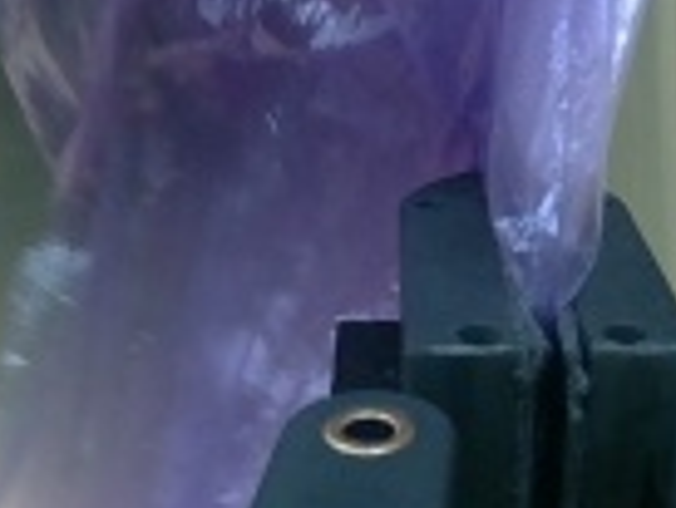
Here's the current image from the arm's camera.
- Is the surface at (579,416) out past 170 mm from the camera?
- Nope
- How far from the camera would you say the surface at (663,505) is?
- 7.9 cm
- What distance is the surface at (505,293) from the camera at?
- 9.0 cm
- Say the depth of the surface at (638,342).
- 8.1 cm
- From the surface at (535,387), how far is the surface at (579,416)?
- 0.5 cm
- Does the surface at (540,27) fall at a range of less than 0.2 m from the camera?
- Yep
